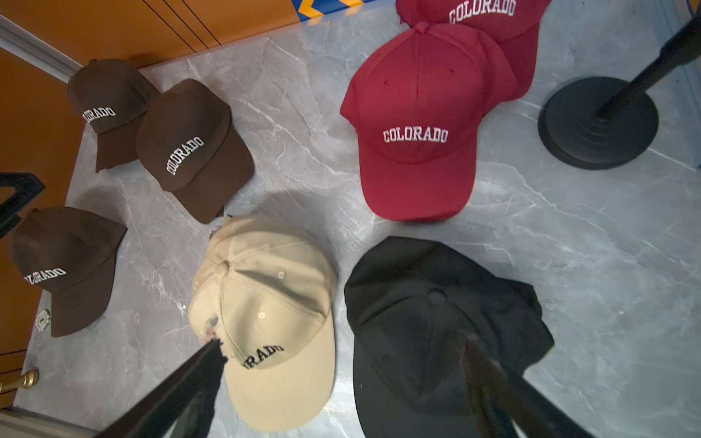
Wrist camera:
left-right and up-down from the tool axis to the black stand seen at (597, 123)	Right 307 millimeters, up 46 millimeters
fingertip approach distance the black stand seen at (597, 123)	251 millimeters
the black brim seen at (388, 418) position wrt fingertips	Right 53 millimeters, down 249 millimeters, forward 99 millimeters
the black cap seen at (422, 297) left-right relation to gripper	Right
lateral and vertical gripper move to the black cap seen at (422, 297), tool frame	Right 74 millimeters, down 83 millimeters
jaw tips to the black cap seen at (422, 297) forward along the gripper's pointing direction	114 millimeters
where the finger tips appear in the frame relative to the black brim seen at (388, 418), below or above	Above
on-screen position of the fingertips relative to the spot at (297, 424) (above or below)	Above
